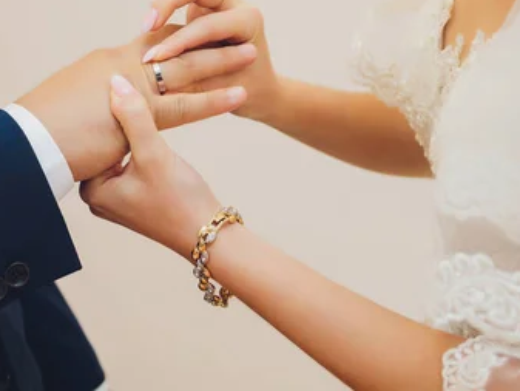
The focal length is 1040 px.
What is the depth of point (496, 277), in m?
0.623
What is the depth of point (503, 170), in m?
0.627
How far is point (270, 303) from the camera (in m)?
0.699
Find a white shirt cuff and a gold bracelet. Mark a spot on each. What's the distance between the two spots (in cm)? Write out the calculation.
White shirt cuff: at (43, 150), depth ≈ 70.9 cm
Gold bracelet: at (204, 255), depth ≈ 72.4 cm
Difference in the image plane ≈ 13.3 cm
Depth difference = 72.4 − 70.9 = 1.5 cm
Total distance = √(difference in the image plane² + depth difference²) = √(13.3² + 1.5²) = 13.4 cm
